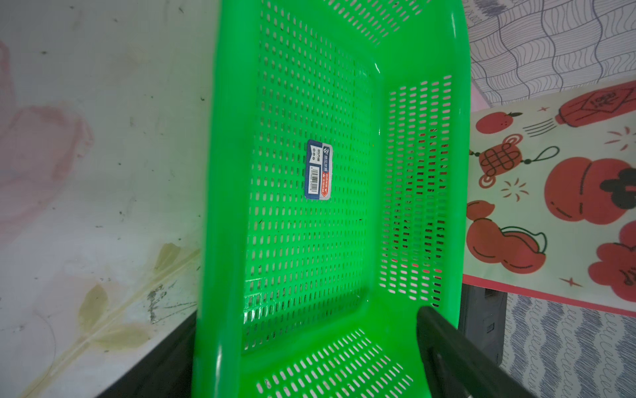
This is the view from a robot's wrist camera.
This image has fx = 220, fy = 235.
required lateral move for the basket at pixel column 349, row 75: Right
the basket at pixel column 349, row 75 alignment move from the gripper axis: 3.9 cm right, 8.6 cm up
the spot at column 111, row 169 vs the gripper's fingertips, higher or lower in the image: Higher
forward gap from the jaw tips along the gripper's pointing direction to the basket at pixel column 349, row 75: 20.9 cm
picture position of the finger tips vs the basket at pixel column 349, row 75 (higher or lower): Lower
